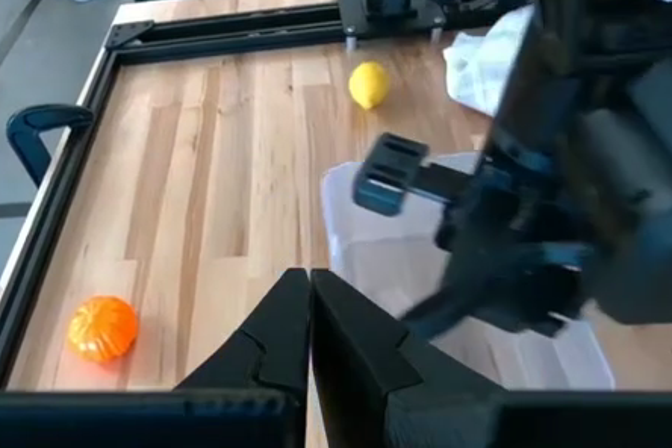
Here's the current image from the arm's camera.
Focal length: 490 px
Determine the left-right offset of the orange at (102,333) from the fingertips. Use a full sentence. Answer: The side offset from the fingertips to the orange at (102,333) works out to 0.137 m left.
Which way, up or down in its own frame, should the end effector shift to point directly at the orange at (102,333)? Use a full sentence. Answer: To aim directly at the orange at (102,333), the end effector must shift, in its own frame, down.
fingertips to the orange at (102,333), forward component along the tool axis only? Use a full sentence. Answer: Moving straight along its axis, the tool tip reaches the level of the orange at (102,333) after 0.212 m.
